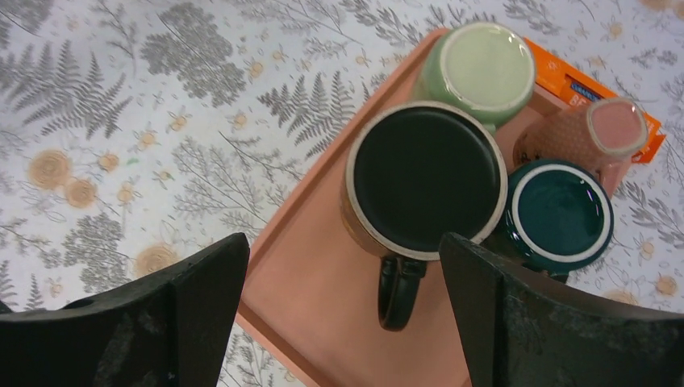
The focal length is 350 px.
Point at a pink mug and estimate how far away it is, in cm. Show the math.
Pixel: (594, 133)
Edges: (532, 123), (640, 148)
Apparent size = √((640 − 532)² + (148 − 123)²) = 111 px
Physical size ≈ 8.5 cm
Distance = focal length × physical size / apparent size = 350 × 8.5 / 111 = 26.8 cm
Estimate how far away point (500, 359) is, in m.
0.092
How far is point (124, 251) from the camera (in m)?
0.328
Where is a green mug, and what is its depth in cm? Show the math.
Pixel: (478, 72)
Edges: (431, 50), (532, 94)
Apparent size = √((532 − 431)² + (94 − 50)²) = 110 px
Physical size ≈ 8.0 cm
Distance = focal length × physical size / apparent size = 350 × 8.0 / 110 = 25.5 cm
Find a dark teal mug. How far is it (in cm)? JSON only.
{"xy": [552, 234], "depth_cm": 23.9}
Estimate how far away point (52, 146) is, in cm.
34.4
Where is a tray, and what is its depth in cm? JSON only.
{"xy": [307, 310], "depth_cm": 30.9}
